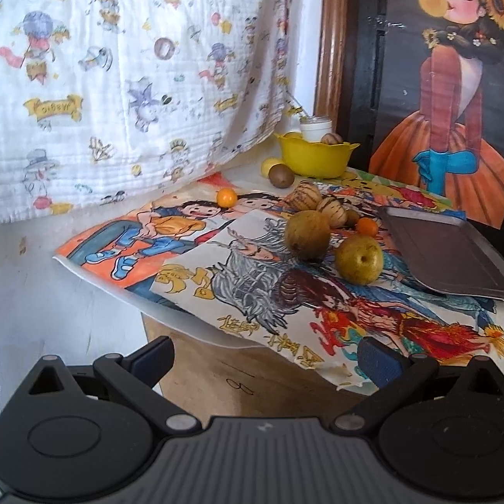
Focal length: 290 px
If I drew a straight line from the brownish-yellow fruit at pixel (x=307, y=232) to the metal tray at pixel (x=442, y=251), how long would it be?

My estimate is 25.1 centimetres.

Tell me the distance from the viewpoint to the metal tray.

39.1 centimetres from the camera.

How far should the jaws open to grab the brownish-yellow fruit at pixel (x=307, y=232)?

Probably around 5.1 centimetres.

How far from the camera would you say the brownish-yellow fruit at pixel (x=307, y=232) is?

The brownish-yellow fruit at pixel (x=307, y=232) sits about 30.3 centimetres away.

